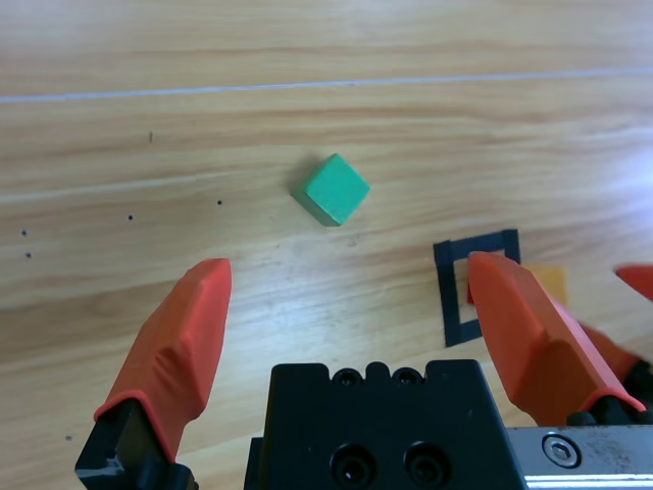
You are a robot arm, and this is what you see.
**please estimate depth for the point at x=394, y=343
[cm]**
About 37.3 cm.

**Which lies at the greater depth: the point at x=158, y=61 or the point at x=628, y=301?**
The point at x=628, y=301.

**Distance between the point at x=570, y=80 and the point at x=628, y=301 please
[cm]**
About 26.4 cm.

**I'm wondering how far the point at x=158, y=61 is from the point at x=133, y=74. [cm]**
About 2.1 cm.

**Tell me which of the point at x=597, y=234 and the point at x=274, y=138 sits nearer to the lens.**
The point at x=274, y=138.

**Hey, which is nearer the camera, the point at x=133, y=74 or the point at x=570, y=80?**
The point at x=133, y=74.

**Could you work out the distance between the point at x=394, y=343 and the point at x=597, y=234 (cm)?**
About 27.5 cm.

